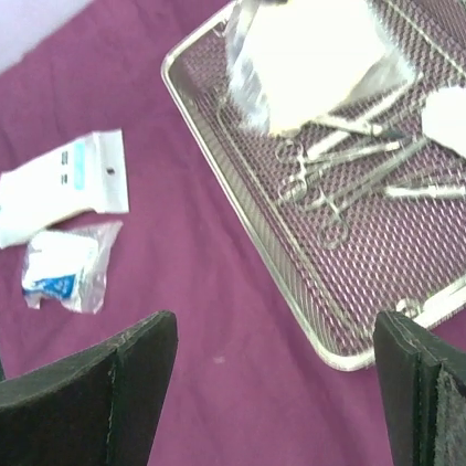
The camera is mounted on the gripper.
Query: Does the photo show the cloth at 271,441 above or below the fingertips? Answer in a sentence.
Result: In the photo, the cloth at 271,441 is below the fingertips.
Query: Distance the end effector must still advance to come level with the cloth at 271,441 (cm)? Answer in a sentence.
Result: Looking down the gripper's axis, the fingertips are behind the cloth at 271,441 by 3.6 centimeters.
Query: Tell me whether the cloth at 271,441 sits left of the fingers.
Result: Yes.
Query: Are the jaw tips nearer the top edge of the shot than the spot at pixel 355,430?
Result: Yes.
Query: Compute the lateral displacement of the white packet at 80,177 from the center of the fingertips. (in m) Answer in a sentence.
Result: The sideways correction needed to align the end effector with the white packet at 80,177 is 0.221 meters left.
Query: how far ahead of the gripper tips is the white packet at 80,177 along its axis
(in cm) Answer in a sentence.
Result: In the gripper's forward direction, the gap from the tips to the white packet at 80,177 measures 29.3 centimeters.
